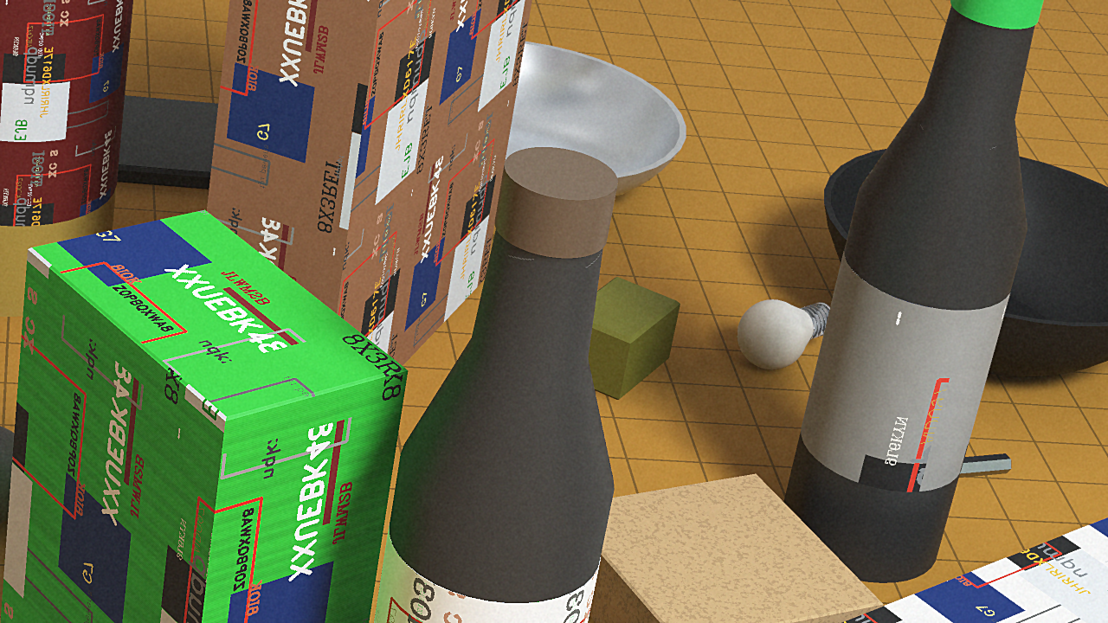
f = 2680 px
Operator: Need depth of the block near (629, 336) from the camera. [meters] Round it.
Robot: 1.04
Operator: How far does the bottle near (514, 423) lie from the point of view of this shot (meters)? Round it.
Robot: 0.71
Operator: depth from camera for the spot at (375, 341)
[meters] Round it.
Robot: 1.01
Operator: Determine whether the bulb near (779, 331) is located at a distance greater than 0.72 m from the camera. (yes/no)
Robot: Yes.
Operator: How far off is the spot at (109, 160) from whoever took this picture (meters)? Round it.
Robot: 1.04
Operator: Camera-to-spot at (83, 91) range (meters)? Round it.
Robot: 1.01
